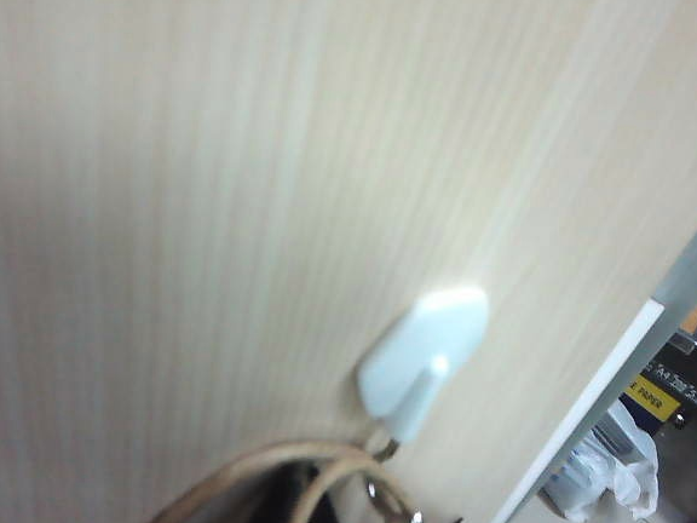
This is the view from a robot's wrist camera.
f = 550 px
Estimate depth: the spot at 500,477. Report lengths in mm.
Its depth is about 203 mm.
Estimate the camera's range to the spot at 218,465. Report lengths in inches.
It's about 3.3 in away.
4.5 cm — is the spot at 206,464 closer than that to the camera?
no
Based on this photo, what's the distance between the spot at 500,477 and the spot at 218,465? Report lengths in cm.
Looks like 15.1 cm.
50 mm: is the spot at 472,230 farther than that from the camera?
yes
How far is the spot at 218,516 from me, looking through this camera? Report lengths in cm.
Maybe 9.0 cm.
